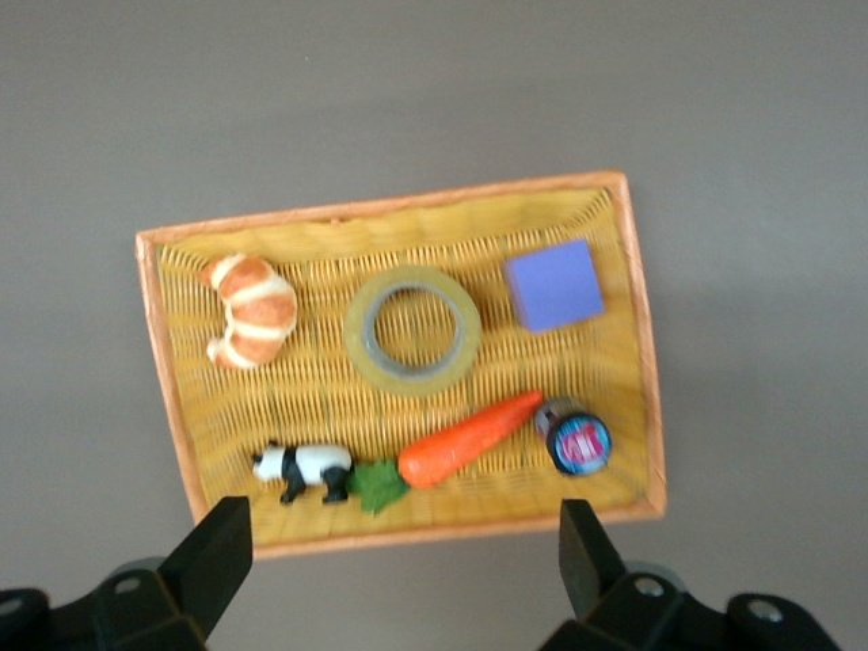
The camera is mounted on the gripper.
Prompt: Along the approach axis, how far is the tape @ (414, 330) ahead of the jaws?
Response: Roughly 323 mm

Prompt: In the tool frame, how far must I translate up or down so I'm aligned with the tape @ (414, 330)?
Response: 35 mm up

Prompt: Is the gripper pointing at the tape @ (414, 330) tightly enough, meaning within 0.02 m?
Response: No

